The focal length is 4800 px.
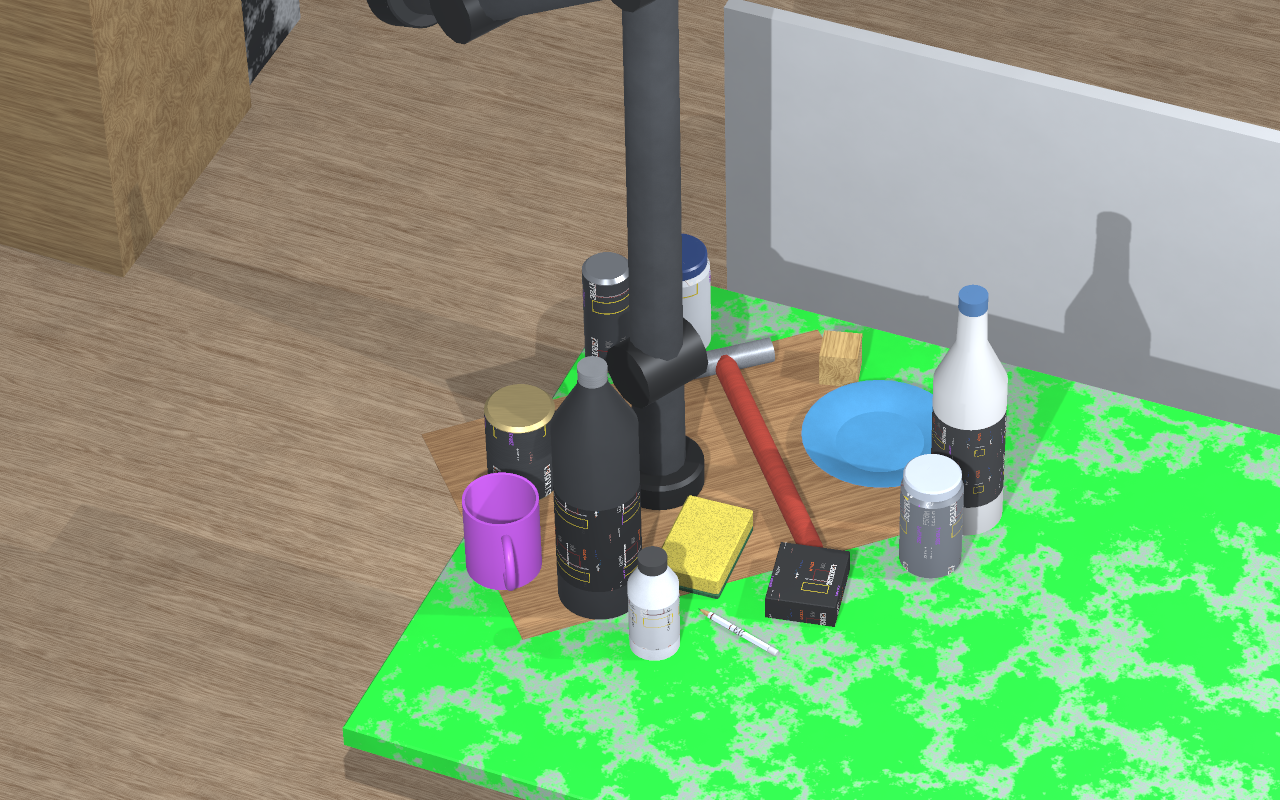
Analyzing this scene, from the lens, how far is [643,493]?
16.424 feet

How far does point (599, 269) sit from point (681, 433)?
225 mm

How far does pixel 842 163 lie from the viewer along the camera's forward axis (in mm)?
5488

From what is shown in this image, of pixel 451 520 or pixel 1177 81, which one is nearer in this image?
pixel 451 520

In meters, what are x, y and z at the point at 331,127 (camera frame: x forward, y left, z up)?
(6.483, 0.417, 0.368)

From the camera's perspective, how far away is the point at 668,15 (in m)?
4.602

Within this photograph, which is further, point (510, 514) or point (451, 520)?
point (451, 520)

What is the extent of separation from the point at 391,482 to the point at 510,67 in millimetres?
828

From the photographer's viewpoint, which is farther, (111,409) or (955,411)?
(111,409)

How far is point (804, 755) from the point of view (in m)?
4.765

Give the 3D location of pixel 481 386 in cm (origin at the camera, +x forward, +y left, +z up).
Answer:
(609.8, 20.1, 1.7)

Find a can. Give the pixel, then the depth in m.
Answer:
[605,302], 5.109 m

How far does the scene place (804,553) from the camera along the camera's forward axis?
4.931 m

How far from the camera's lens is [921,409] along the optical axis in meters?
5.113

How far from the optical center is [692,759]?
4764mm

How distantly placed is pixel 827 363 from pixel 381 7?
24.56 inches

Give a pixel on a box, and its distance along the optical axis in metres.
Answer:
(807, 584), 4.898 metres

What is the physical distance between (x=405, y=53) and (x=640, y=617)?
192.7cm

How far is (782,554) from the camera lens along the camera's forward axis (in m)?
4.931
